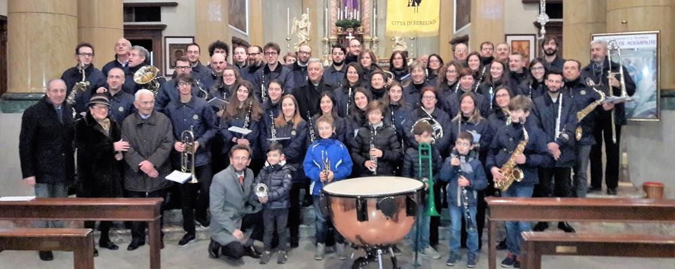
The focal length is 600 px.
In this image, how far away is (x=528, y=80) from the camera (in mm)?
7059

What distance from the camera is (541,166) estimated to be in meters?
6.13

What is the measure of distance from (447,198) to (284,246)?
1727 mm

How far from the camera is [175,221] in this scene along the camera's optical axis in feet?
23.2

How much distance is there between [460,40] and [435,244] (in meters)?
9.50

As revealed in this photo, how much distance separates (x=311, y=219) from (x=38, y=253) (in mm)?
2948

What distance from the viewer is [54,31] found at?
320 inches

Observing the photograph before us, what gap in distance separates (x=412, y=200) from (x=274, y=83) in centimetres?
243

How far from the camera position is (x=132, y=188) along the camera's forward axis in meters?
6.41

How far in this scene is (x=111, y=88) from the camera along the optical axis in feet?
21.8

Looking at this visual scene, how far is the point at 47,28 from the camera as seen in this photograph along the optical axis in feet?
26.5

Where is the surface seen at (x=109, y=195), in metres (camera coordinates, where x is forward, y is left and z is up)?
(6.29, 2.37, -0.63)

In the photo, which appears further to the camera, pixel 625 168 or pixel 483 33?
pixel 483 33

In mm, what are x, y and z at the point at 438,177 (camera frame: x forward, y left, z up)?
(6160, -1030, -441)

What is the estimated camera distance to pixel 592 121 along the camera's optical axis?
6945mm

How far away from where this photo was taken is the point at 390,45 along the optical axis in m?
19.7

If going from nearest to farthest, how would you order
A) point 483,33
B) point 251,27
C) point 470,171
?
point 470,171 → point 483,33 → point 251,27

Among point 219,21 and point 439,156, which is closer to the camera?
point 439,156

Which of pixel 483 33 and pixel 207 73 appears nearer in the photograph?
pixel 207 73

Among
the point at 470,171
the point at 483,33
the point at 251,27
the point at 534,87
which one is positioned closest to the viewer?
the point at 470,171

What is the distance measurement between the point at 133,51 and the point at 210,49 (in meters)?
1.23

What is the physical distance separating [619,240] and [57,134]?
5.22 m

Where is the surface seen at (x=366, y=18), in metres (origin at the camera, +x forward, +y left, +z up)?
(19.11, -0.91, 3.65)
